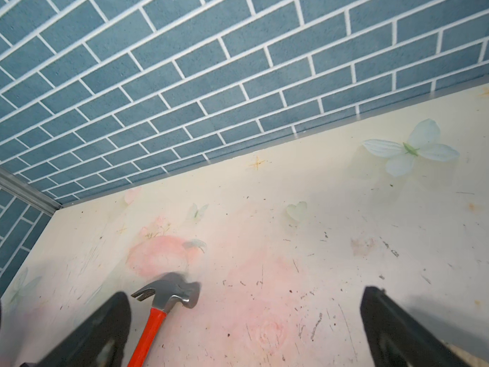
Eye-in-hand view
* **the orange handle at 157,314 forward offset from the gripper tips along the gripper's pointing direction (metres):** 0.154
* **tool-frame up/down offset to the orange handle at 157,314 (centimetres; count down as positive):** 25.0
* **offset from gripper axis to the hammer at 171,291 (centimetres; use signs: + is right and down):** [-10.7, 24.0]
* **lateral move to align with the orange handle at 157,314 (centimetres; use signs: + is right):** -12.2
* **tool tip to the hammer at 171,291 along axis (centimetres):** 18.2
